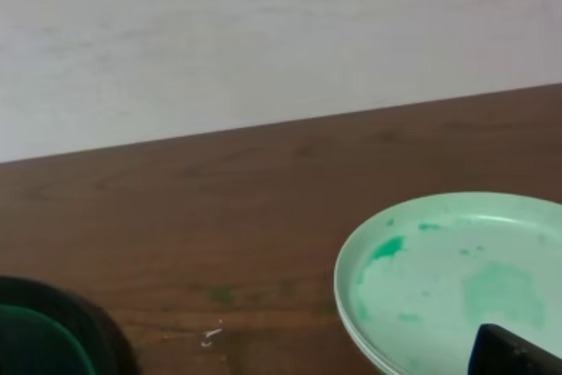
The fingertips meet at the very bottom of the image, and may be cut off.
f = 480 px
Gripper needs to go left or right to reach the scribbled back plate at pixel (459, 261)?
Right!
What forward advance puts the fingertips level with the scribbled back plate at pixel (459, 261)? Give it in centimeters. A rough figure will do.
Around 21 centimeters forward.
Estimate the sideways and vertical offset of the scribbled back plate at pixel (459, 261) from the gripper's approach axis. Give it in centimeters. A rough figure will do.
The gripper should go 16 centimeters right and 11 centimeters down.
